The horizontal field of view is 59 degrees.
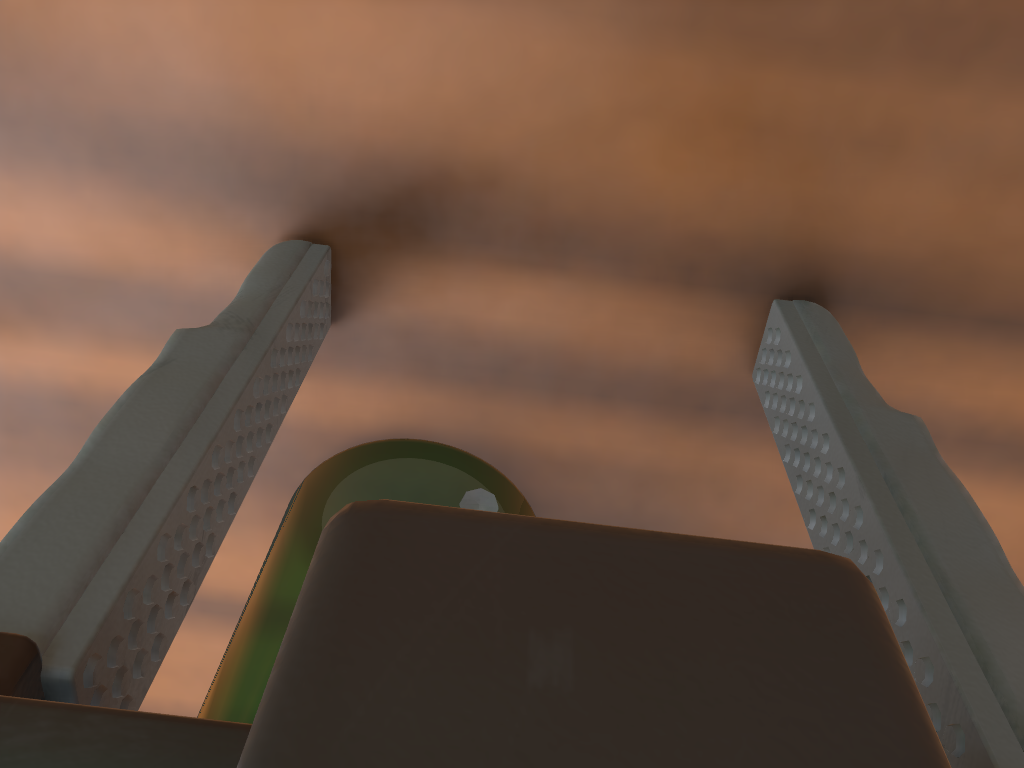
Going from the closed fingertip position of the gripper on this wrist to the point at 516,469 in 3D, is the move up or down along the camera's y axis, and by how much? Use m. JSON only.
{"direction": "down", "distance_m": 0.031}

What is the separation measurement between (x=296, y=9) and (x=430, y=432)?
82mm

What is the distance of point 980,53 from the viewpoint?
0.141 m

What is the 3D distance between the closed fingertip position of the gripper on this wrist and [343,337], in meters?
0.040

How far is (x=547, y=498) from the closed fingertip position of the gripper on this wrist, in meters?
0.044

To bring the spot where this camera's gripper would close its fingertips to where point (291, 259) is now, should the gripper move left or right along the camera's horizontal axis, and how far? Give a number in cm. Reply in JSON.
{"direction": "left", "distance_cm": 4.4}

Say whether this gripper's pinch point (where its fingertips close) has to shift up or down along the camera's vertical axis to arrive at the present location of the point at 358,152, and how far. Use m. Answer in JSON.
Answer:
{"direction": "up", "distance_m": 0.026}

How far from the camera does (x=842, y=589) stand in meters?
0.048

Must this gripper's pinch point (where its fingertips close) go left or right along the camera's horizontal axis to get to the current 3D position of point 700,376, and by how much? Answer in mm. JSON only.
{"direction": "right", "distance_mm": 30}

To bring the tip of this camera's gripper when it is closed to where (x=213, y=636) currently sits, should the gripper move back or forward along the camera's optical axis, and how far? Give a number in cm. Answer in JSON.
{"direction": "forward", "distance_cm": 4.8}

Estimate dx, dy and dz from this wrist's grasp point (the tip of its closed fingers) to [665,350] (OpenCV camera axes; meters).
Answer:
(0.023, 0.007, 0.003)

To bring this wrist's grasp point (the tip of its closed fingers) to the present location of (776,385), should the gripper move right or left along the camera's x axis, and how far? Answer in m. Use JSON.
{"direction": "right", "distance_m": 0.039}

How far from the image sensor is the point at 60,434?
18.8 cm

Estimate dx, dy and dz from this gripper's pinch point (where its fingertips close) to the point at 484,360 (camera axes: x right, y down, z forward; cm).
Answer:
(-1.2, 0.9, 0.6)

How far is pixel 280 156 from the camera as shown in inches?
6.13

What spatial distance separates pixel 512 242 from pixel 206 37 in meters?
0.061

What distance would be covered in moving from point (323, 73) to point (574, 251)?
0.171 feet

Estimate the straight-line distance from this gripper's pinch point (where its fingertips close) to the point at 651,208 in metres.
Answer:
0.027

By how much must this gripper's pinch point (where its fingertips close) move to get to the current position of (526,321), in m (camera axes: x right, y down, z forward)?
(-0.004, 0.002, 0.001)

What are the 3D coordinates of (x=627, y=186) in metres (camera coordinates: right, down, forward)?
(0.020, -0.034, 0.155)
